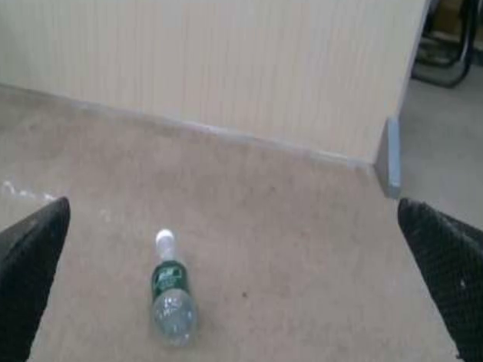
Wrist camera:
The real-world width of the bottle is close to 4.8 cm.
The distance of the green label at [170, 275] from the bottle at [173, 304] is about 3.4 cm.
